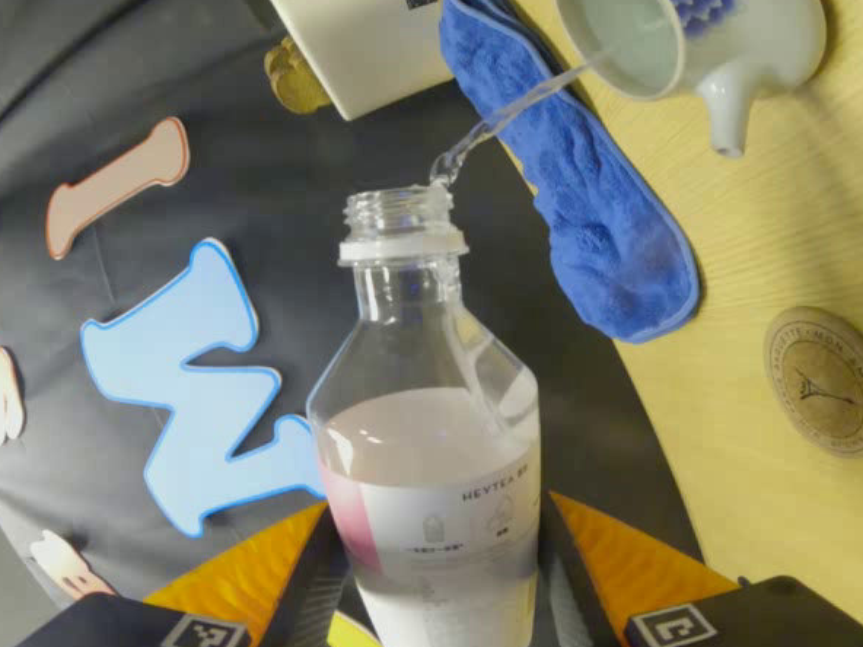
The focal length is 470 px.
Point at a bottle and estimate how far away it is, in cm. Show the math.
Location: (426, 395)
Edges: (319, 442), (538, 431)
Apparent size = sqrt((538 - 319)^2 + (442 - 431)^2) = 219 px
Real size: about 5.1 cm
Depth = focal length * real size / apparent size = 470 * 5.1 / 219 = 10.9 cm
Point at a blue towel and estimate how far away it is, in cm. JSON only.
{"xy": [627, 276], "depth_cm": 32.6}
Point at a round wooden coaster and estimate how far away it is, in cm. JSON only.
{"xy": [814, 356], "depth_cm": 19.0}
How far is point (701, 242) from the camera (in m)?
0.26
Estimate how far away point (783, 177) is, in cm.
16.1
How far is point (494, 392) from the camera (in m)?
0.10
